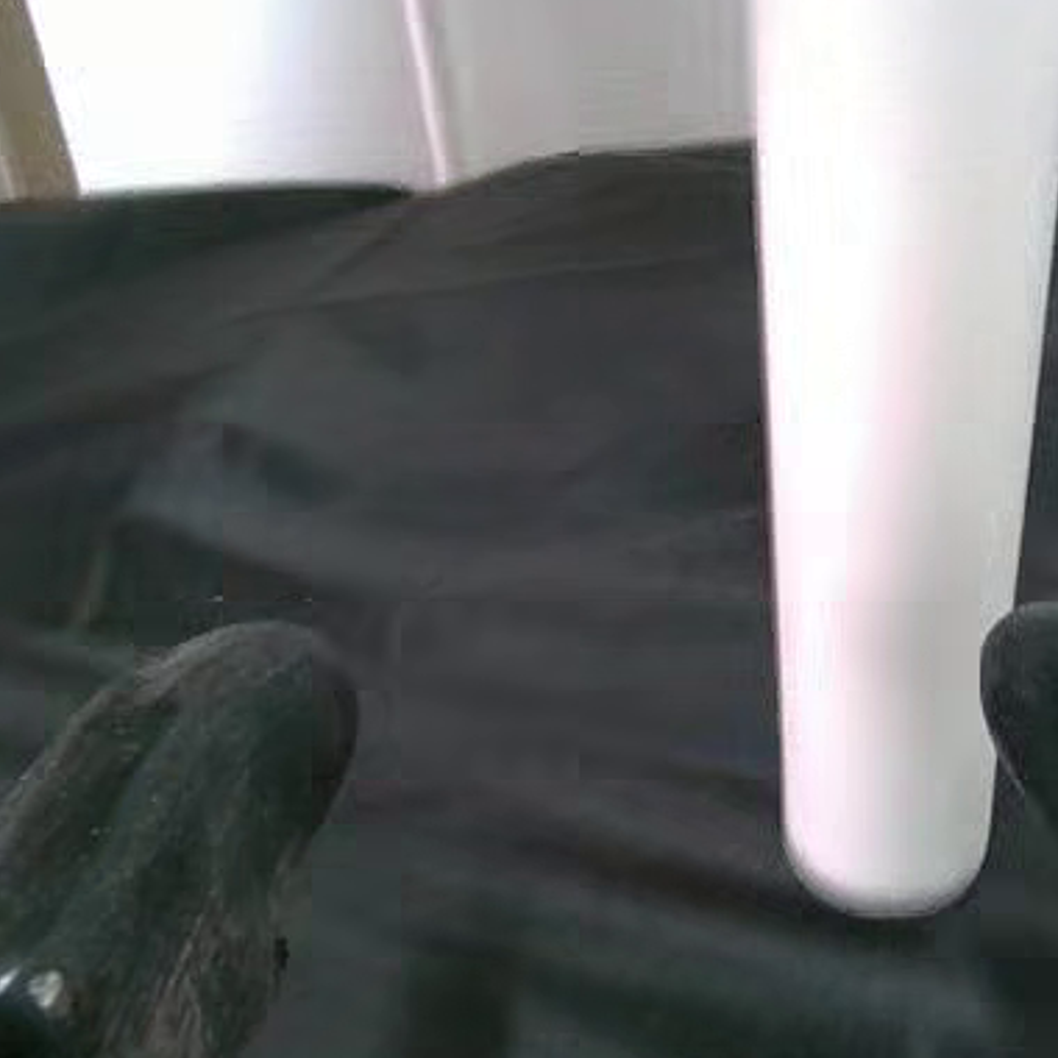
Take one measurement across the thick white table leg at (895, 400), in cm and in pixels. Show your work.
Real size ≈ 2.9 cm
Edge pixels: (769, 400), (1034, 400)
Apparent size = 1034 - 769 = 265 px
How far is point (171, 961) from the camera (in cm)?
6.6
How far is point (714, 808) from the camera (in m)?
0.19
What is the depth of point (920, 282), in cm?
11.2
